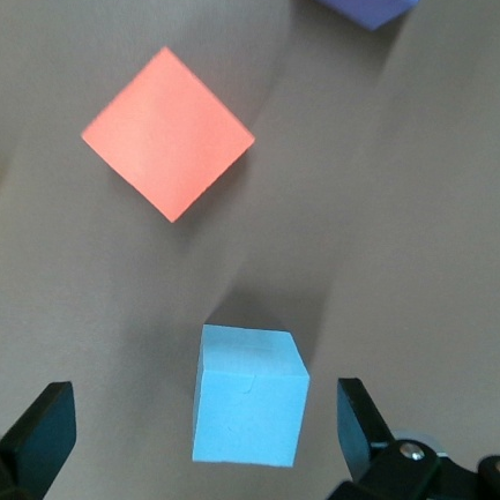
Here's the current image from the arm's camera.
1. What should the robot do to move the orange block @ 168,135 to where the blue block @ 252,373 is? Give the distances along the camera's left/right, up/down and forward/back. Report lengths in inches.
1.6 inches to the right, 4.9 inches down, 1.2 inches forward
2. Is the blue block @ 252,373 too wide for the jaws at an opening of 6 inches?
No
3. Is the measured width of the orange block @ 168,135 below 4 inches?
Yes
